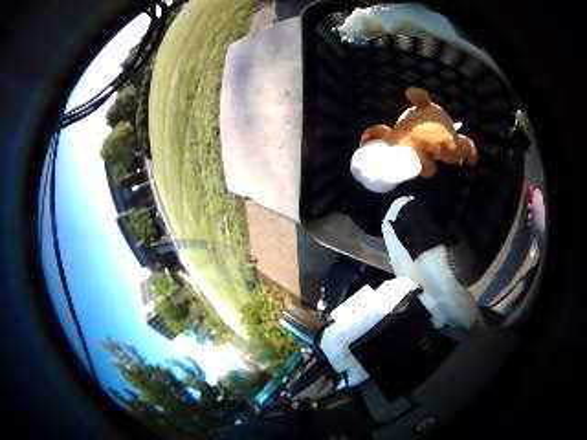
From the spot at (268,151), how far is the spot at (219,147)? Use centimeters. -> about 136.6 cm
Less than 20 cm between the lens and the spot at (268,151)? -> no
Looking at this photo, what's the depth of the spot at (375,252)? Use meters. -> about 0.183 m
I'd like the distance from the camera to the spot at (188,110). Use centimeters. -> about 145.6 cm
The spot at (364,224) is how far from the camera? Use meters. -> about 0.236 m
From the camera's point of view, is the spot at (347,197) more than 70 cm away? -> no
